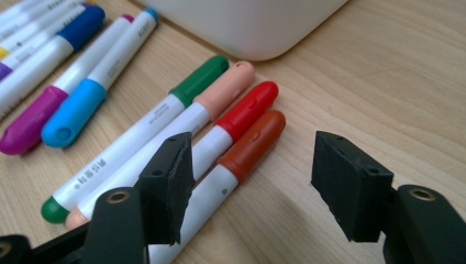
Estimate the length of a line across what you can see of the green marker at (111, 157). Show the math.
Actual size ~ 13.3 cm
Edge pixels: (45, 219), (222, 56)
Apparent size = sqrt((222 - 45)**2 + (219 - 56)**2) = 241 px
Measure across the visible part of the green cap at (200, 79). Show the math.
Actual size ~ 1.3 cm
Edge pixels: (194, 71), (207, 86)
Apparent size = sqrt((207 - 194)**2 + (86 - 71)**2) = 20 px
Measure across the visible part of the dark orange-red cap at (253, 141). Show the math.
Actual size ~ 1.5 cm
Edge pixels: (244, 133), (265, 153)
Apparent size = sqrt((265 - 244)**2 + (153 - 133)**2) = 29 px
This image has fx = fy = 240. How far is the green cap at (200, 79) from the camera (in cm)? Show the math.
Distance = focal length * actual size / apparent size = 240 * 1.3 / 20 = 15.6 cm
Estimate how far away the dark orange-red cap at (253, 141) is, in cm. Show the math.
Distance = focal length * actual size / apparent size = 240 * 1.5 / 29 = 12.4 cm
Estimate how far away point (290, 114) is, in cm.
15.2
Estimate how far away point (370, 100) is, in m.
0.154
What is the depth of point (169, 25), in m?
0.209
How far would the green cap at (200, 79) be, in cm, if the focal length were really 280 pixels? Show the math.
Distance = focal length * actual size / apparent size = 280 * 1.3 / 20 = 18.2 cm
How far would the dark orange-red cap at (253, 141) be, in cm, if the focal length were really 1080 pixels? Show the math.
Distance = focal length * actual size / apparent size = 1080 * 1.5 / 29 = 55.9 cm
